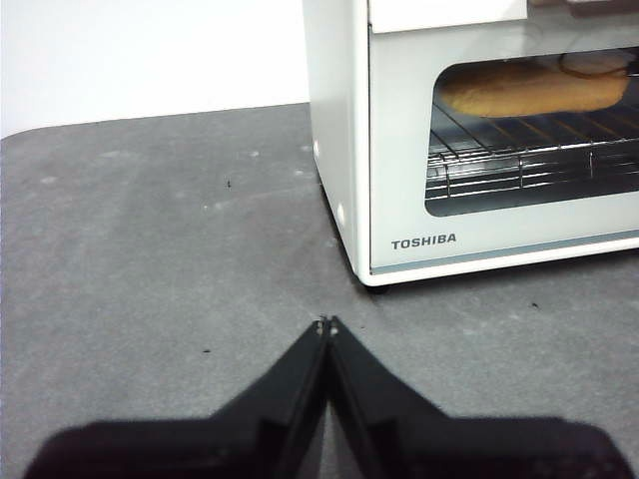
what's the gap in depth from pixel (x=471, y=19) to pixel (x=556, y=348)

2.4 inches.

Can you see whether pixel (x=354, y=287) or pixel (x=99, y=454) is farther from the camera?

Pixel (x=354, y=287).

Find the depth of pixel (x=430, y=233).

10.9 inches.

